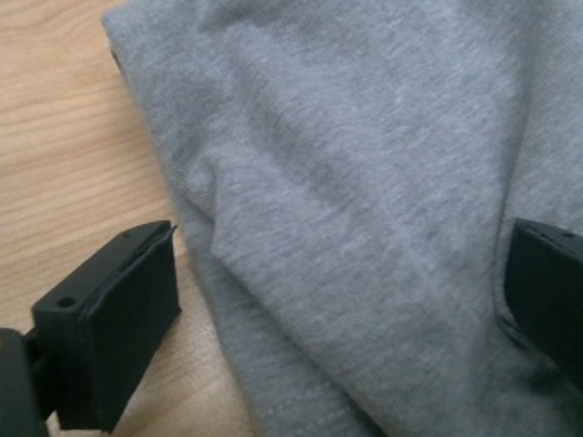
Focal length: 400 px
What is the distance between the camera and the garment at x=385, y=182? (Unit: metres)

about 0.091 m

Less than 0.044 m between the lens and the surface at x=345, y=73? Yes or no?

no

